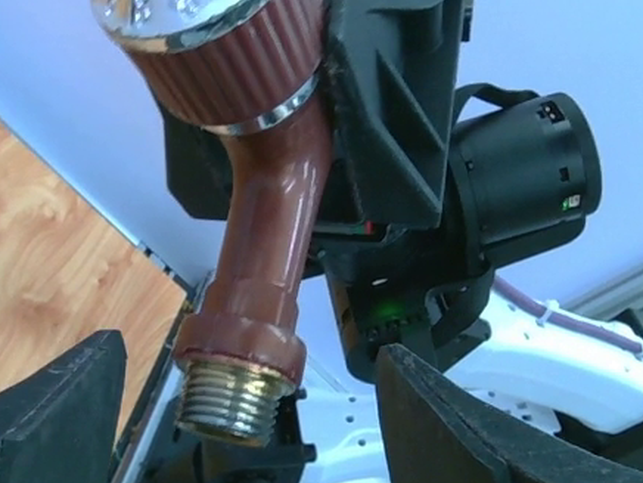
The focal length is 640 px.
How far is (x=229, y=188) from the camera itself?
18.0 centimetres

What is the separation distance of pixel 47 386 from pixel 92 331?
18.82 inches

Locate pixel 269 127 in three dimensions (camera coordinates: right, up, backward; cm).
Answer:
(-1.1, 2.2, -12.8)

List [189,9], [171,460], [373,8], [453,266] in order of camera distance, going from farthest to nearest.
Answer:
1. [171,460]
2. [453,266]
3. [373,8]
4. [189,9]

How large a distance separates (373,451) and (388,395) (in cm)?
34.0

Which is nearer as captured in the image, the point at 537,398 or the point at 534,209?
the point at 534,209

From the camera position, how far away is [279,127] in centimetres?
12.9

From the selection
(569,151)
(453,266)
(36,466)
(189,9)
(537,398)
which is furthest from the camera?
(537,398)

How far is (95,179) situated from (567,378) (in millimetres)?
545

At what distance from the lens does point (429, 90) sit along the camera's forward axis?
0.199 meters

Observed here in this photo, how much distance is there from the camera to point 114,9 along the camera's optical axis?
10.7 cm

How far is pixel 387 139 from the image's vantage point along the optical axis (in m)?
0.152

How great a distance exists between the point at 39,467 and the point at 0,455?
1.1cm

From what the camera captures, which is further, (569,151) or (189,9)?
(569,151)

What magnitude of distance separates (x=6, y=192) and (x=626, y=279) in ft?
2.126

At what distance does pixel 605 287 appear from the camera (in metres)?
0.740

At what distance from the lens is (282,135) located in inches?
5.16

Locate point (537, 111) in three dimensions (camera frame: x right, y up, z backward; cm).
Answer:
(8.9, 5.4, -27.9)

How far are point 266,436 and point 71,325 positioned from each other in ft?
1.503

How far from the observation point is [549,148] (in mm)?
271

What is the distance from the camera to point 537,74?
24.63 inches

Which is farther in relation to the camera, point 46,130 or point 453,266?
point 46,130

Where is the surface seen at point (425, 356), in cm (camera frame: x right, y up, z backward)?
(4.9, -5.6, -31.3)
